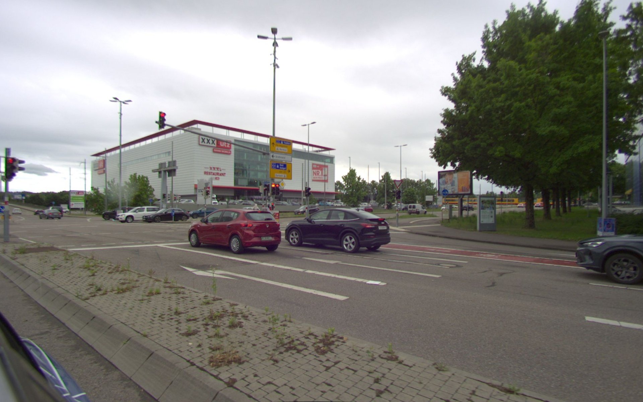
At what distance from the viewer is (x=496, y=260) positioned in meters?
10.7

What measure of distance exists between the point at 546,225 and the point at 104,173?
2493 inches

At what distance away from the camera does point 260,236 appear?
36.1ft

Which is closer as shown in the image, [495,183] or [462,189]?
[495,183]

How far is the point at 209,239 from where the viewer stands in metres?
11.9

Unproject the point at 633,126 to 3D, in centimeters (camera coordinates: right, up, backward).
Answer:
(1918, 432, -2021)

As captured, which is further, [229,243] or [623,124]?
[623,124]

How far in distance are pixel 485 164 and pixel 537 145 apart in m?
4.46

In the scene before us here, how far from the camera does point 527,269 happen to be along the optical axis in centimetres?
895

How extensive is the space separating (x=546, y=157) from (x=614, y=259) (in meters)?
15.0

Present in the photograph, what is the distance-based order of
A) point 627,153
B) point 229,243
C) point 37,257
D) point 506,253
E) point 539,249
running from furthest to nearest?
point 627,153 > point 539,249 > point 506,253 > point 229,243 > point 37,257

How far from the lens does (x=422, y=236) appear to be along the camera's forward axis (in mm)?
20953

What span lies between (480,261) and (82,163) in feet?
261

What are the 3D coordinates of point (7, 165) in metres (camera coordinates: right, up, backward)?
(-11.62, 1.26, -12.57)

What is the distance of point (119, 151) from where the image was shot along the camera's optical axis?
133 ft

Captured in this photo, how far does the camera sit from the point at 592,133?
18805mm

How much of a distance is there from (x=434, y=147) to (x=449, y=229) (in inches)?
243

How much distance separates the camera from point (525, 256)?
1216cm

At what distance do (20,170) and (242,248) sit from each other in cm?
977

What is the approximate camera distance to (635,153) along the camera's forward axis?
60.2 ft

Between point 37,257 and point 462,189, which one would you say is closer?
point 37,257

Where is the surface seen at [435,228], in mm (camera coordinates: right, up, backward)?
(9012, -2132, -25203)

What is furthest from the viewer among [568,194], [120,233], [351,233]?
[568,194]
